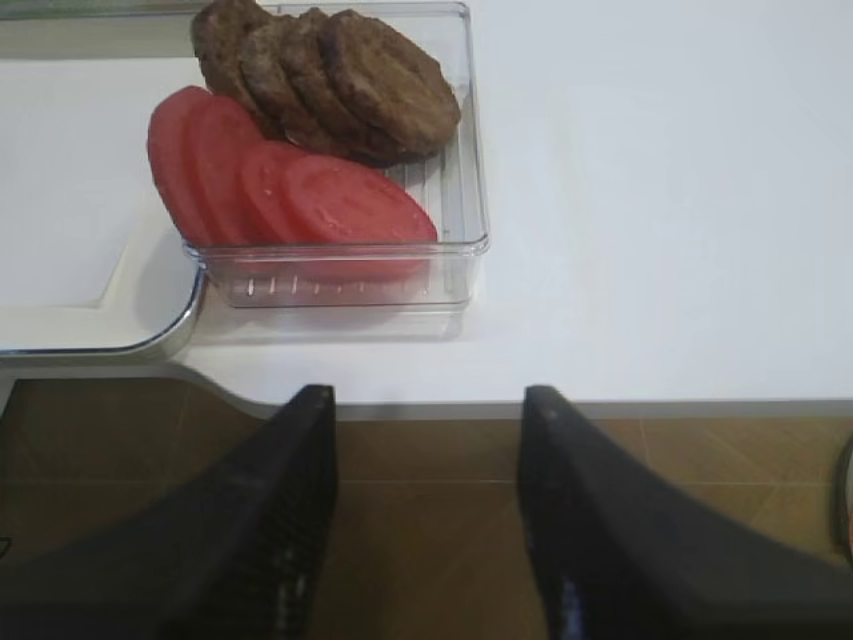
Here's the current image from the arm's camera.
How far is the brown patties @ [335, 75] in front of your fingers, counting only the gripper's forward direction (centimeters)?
Close to 24.2cm.
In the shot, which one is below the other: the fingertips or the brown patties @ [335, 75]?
The fingertips appear below the brown patties @ [335, 75] in the shot.
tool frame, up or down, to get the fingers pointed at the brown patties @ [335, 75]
The gripper should go up.
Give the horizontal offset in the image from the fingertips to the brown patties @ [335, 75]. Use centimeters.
4.6cm to the left, roughly.
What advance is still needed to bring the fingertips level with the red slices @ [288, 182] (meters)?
About 0.195m along the axis.
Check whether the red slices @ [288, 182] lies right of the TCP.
No
